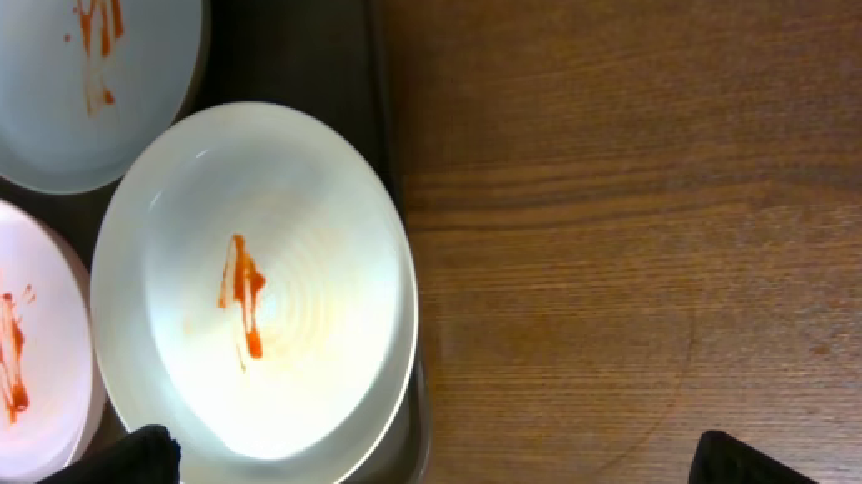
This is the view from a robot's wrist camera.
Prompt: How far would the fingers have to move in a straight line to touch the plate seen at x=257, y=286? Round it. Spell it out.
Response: Nineteen centimetres

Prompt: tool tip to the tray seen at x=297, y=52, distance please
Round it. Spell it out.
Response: Twenty-four centimetres

